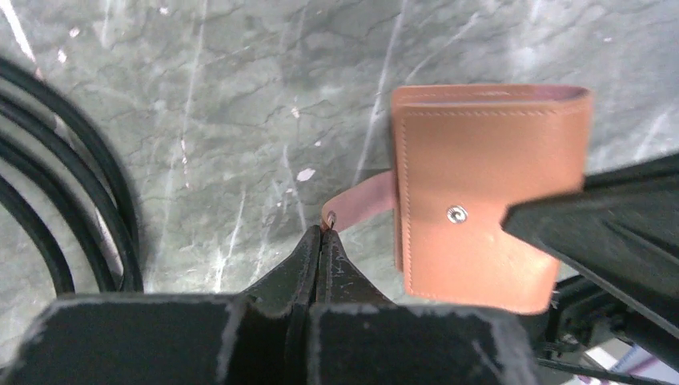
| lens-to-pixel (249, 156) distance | 15cm |
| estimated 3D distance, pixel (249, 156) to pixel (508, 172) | 11cm |
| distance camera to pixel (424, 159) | 15cm |
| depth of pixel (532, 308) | 16cm |
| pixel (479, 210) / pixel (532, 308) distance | 6cm |
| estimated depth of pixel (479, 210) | 15cm |
